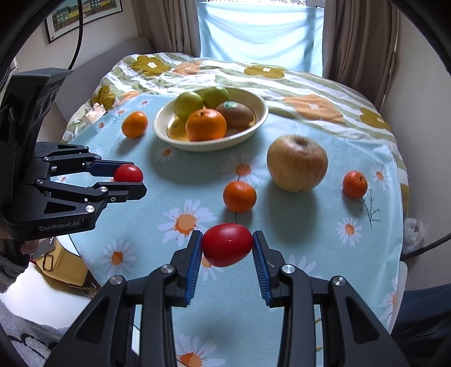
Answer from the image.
### Looking at the mandarin, how wide is it?
About 4 cm.

### I want to know how far the large yellow apple is from the camera.
About 16 cm.

### Estimate how far from the lens the cream bowl is.
About 25 cm.

### Using depth, how far is the cream bowl at (261, 118) from the large yellow apple at (297, 163)?
About 12 cm.

### The mandarin is how far from the camera?
About 18 cm.

### Which has the lower depth value, the orange or the oval red tomato?
The oval red tomato.

